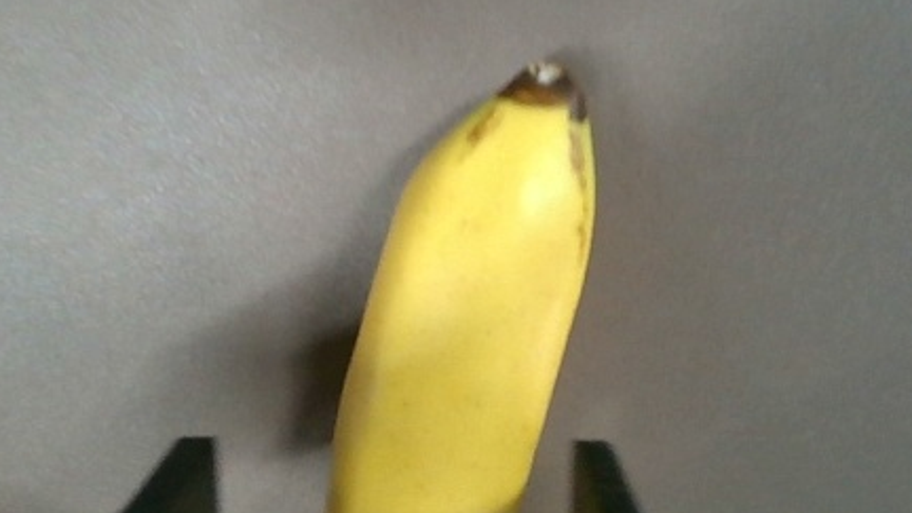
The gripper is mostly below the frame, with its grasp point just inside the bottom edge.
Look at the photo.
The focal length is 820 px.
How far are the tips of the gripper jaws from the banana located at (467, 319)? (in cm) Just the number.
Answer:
5
